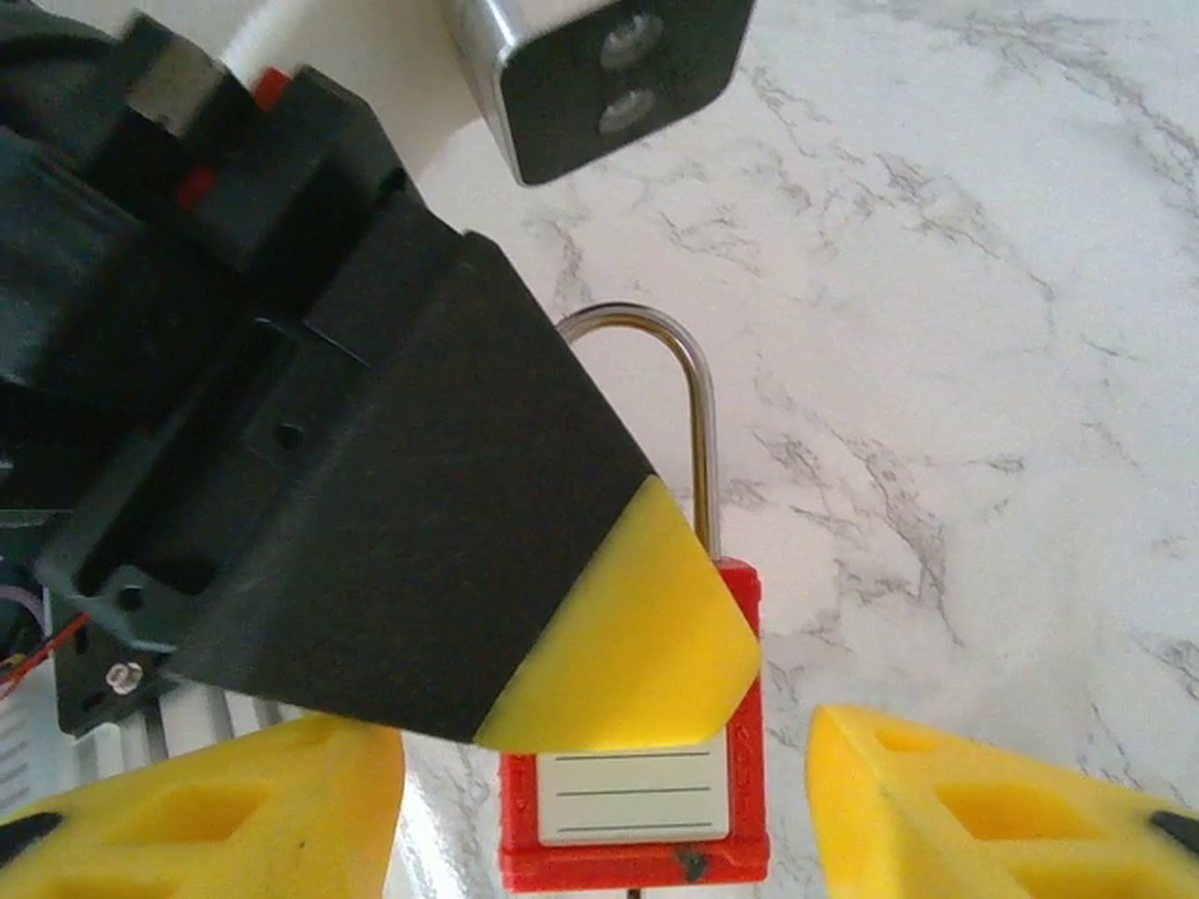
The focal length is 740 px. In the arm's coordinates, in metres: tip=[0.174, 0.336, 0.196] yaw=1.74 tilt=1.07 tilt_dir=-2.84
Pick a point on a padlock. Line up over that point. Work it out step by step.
Padlock: pixel (671, 815)
Where the gripper would land: (603, 740)
Gap right in the picture ≈ 0.006 m
Gap up in the picture ≈ -0.007 m
Picture right, in the arm's axes = (cos(yaw), sin(yaw)) = (cos(1.74), sin(1.74)) = (-0.168, 0.986)
Picture up, in the arm's axes = (-sin(yaw), cos(yaw)) = (-0.986, -0.168)
Move = gap right × picture right + gap up × picture up = 0.006 × (-0.168, 0.986) + (-0.007) × (-0.986, -0.168) = (0.006, 0.007) m
New position = tip + move = (0.174, 0.336) + (0.006, 0.007) = (0.180, 0.343) m
Distance to move = √(0.006² + 0.007²) = 0.009 m
Already lined up (within 0.02 m)? 0.009 < 0.02, so yes
